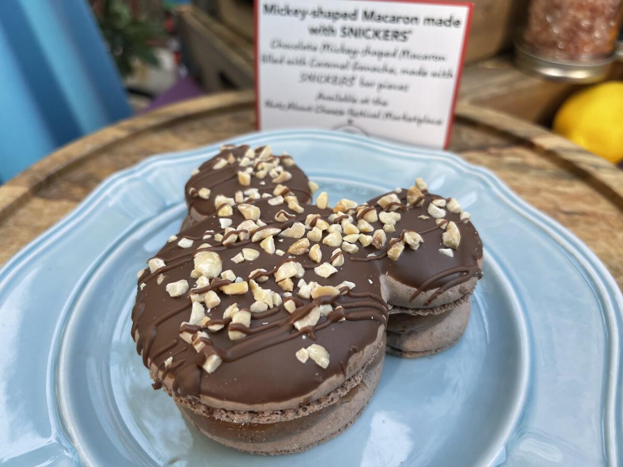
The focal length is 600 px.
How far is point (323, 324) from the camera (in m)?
0.237
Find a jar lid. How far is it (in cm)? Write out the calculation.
Location: (561, 67)
Edges: (514, 59), (607, 74)
Size in pixels = sqrt((607 - 514)^2 + (74 - 59)^2) = 94 px
Actual size: about 6.8 cm
Distance from the camera = focal length * actual size / size in pixels = 600 * 6.8 / 94 = 43.4 cm
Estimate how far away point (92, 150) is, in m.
0.387
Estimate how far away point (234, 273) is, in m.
0.257
